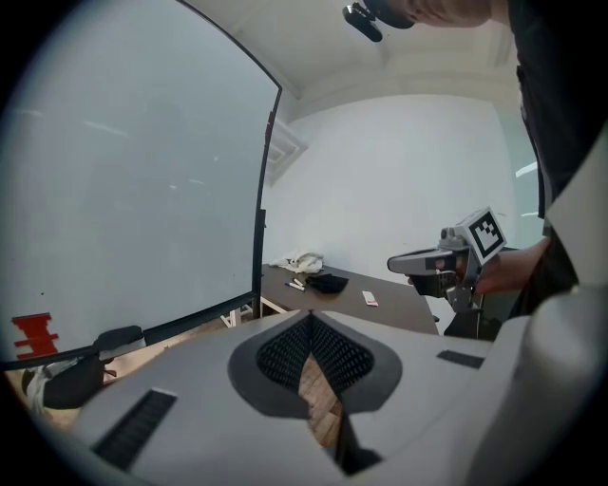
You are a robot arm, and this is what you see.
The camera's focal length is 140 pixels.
### Let me know the depth of the spot at pixel column 200, row 287.
33.9 centimetres

### At what distance from the camera does the spot at pixel column 400, row 237 appear?
101.2 centimetres

### Is the spot at pixel column 305, row 305 located more distant from the camera compared to the spot at pixel column 303, row 115?
No

### Does the spot at pixel column 279, row 153 fall at a range of less than 100 centimetres from the camera?
No

### Work out how far the spot at pixel column 306, row 280 is from the camera's viewpoint.
89.4 centimetres

### depth from camera for the spot at pixel column 216, row 145
31.5 centimetres

